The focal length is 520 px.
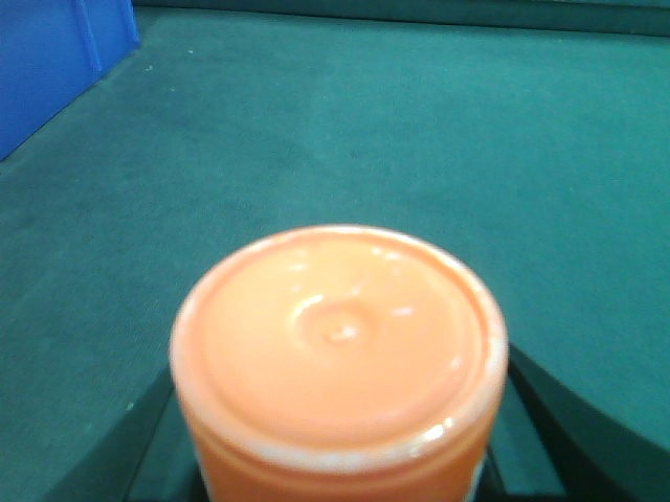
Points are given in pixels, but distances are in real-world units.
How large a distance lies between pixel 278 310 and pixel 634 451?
0.055 metres

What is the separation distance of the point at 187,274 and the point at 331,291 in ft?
1.005

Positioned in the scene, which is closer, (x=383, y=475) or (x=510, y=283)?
(x=383, y=475)

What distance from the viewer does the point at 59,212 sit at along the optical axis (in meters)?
0.429

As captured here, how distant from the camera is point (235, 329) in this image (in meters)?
0.083

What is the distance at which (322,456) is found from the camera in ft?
0.219

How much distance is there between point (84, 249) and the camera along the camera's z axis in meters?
0.394

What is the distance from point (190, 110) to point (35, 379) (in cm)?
34.7

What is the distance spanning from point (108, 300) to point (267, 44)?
49.4 centimetres

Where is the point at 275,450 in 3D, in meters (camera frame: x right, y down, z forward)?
(-0.008, 0.028, 0.068)

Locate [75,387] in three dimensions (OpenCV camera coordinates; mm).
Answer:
(-150, 89, 303)

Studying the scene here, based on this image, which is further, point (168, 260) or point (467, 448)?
point (168, 260)

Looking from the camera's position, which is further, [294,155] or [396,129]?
[396,129]

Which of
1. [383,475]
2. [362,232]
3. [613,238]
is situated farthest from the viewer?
[613,238]

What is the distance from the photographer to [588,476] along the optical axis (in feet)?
0.229

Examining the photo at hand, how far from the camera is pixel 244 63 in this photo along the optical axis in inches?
26.75

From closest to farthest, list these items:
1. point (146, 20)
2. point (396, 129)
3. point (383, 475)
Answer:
1. point (383, 475)
2. point (396, 129)
3. point (146, 20)

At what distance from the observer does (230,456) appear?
7.0 centimetres

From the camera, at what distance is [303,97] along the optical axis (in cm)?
60.4

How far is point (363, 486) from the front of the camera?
6.6 cm

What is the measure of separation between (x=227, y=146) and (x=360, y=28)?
1.242ft

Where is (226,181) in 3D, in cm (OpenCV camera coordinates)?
(-9.9, -4.8, 47.0)

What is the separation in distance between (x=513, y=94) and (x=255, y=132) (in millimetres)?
309
